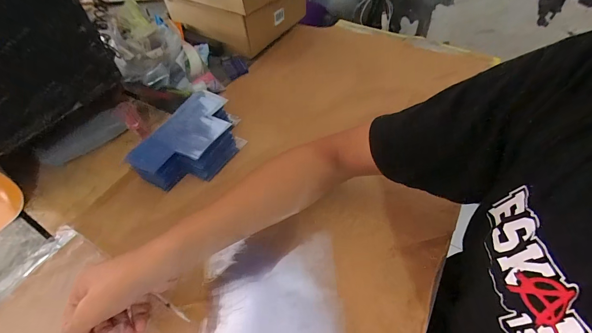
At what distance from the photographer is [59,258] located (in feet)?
1.318

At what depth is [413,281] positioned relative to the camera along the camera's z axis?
1.162ft

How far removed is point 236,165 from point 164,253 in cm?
22.3

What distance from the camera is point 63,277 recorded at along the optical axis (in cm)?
38.5

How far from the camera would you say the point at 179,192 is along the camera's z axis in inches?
17.72

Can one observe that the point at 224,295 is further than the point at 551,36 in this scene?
No

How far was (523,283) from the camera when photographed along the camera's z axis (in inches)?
8.49

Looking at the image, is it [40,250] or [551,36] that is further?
[551,36]

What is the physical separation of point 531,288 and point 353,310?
7.35 inches

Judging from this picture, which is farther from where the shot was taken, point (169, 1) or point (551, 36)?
point (551, 36)

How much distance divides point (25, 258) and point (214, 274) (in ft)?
0.947

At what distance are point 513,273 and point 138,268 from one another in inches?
13.00

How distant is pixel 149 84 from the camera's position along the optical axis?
559 millimetres

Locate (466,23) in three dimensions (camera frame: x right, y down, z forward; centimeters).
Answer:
(60.8, -50.9, 101.0)

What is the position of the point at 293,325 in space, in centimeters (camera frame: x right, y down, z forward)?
(-0.3, 18.6, 33.2)

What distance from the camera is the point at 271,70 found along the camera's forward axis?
70.5cm

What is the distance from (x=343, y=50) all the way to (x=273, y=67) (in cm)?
19.5

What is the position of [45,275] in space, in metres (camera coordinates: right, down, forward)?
(-0.342, 0.149, 0.387)

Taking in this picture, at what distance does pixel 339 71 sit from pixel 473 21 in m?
0.653

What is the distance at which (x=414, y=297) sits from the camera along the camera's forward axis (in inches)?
13.49

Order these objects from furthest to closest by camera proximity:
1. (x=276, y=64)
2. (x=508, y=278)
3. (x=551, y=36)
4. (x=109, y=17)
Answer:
(x=551, y=36) → (x=276, y=64) → (x=109, y=17) → (x=508, y=278)

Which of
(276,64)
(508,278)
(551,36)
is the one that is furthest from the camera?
(551,36)

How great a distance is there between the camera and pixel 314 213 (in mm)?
418
